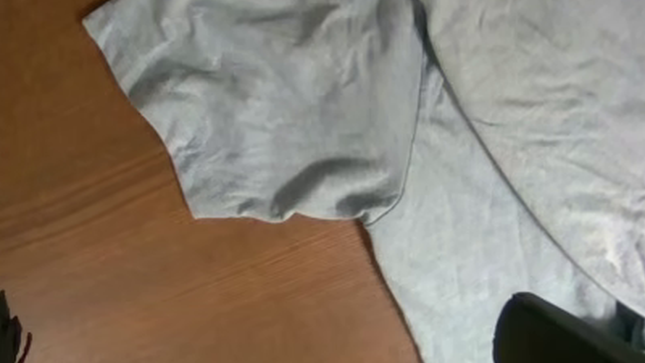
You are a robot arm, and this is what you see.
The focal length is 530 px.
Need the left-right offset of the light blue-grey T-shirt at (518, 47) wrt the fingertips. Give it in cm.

right by 14.4

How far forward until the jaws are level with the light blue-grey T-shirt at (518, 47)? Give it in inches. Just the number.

8.2

